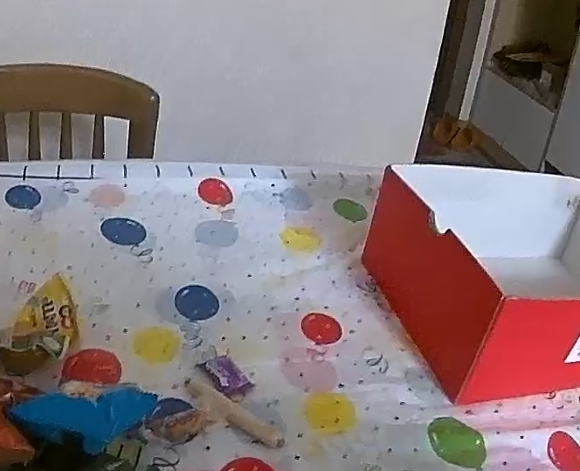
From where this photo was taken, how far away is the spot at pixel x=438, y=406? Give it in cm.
48.5 centimetres
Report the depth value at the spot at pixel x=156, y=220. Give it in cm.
64.7 centimetres
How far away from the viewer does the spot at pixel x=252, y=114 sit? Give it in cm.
146.7 centimetres
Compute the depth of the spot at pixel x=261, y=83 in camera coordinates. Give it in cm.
143.3 centimetres
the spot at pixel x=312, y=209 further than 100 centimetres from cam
nope
